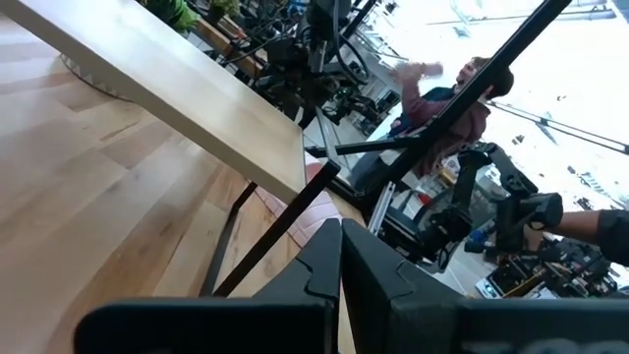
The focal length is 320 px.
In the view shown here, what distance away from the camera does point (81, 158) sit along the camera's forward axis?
32.4 centimetres

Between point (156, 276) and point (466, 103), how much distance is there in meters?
0.699

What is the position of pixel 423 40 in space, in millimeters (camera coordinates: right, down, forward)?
(1203, -1571, 3580)

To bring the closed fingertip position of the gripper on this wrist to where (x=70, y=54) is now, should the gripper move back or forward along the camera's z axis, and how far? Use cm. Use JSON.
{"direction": "forward", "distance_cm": 6.7}

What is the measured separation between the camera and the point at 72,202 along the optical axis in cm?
27.9

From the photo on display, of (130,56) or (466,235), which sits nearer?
(130,56)

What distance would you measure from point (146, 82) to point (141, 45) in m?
0.066

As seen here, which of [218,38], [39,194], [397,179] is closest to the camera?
[39,194]

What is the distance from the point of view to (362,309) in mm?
78

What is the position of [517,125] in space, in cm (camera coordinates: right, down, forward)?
(230.1, -62.4, 362.1)

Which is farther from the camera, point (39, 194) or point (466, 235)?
point (466, 235)

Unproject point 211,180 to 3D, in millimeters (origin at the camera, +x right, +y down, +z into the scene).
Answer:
(-153, 1, 464)

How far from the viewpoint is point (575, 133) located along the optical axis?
3.200 m

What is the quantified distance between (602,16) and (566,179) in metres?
1.536

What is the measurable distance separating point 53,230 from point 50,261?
0.030 metres

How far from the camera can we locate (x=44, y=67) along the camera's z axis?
401 millimetres

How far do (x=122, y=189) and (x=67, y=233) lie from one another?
0.276 feet

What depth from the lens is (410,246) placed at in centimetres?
90.5

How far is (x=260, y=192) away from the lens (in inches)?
21.13

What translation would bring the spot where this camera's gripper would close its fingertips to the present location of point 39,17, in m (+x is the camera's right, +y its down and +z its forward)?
(-0.158, -0.106, 0.059)

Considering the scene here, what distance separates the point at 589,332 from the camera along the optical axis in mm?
36

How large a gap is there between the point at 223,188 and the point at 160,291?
0.706ft

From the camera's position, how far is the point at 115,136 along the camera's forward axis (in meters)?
0.391

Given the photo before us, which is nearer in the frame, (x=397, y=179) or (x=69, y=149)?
(x=69, y=149)

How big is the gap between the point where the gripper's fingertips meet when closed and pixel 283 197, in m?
0.122

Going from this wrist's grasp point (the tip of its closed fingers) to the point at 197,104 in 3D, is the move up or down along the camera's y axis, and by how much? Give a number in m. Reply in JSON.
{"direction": "up", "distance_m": 0.072}

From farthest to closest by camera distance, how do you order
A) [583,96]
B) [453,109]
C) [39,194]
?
[583,96] → [453,109] → [39,194]
